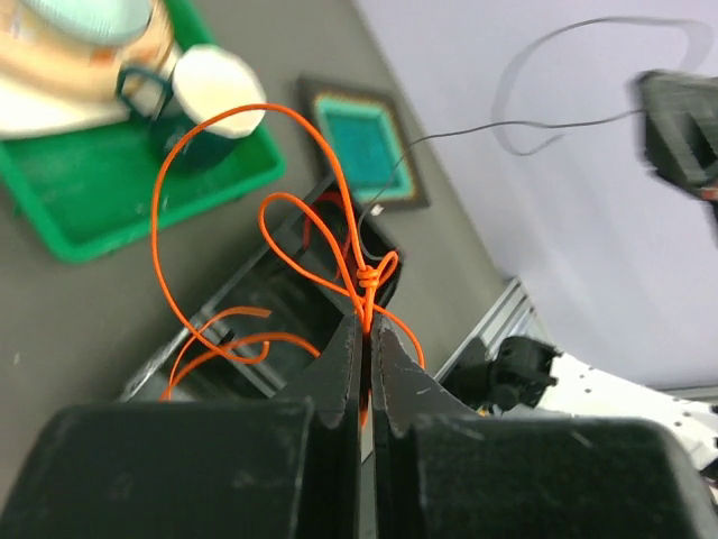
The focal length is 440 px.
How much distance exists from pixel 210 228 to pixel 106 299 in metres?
0.129

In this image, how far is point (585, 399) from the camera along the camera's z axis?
52.3 cm

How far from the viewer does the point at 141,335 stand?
0.398m

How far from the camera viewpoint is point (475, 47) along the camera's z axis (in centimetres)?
74.5

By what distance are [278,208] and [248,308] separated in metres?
0.138

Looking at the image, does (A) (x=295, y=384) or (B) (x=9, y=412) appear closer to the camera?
(A) (x=295, y=384)

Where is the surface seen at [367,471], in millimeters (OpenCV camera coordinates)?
(1, 49, 107)

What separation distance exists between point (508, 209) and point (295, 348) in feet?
1.738

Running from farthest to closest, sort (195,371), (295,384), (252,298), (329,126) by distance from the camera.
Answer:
(329,126)
(252,298)
(195,371)
(295,384)

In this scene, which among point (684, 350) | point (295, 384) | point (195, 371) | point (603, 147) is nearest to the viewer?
point (295, 384)

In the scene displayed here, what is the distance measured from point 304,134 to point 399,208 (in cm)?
17.9

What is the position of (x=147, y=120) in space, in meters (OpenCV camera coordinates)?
(-0.206, -0.142, 0.412)

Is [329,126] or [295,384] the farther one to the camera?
[329,126]

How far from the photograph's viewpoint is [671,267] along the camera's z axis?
28.22 inches

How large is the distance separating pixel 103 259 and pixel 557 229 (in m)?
0.718

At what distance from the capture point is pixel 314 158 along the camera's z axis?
61.0 cm

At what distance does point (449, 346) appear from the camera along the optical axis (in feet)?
2.264

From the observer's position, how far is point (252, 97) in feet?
1.356

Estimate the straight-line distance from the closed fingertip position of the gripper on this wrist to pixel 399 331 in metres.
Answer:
0.483

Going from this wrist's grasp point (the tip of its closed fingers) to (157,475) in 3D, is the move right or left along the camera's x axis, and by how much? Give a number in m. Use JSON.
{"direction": "left", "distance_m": 0.016}

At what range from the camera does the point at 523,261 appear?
0.867 m

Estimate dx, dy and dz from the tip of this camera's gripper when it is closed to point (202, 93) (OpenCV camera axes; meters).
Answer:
(-0.142, -0.172, 0.228)

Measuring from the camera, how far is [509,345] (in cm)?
59.1

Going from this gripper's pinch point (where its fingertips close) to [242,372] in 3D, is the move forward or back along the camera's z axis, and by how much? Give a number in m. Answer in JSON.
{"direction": "forward", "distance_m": 0.225}

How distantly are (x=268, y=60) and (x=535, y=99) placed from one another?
43.5 cm

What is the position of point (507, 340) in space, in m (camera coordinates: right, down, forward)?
(0.197, 0.097, 0.602)

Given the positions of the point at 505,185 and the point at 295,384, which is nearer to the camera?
the point at 295,384
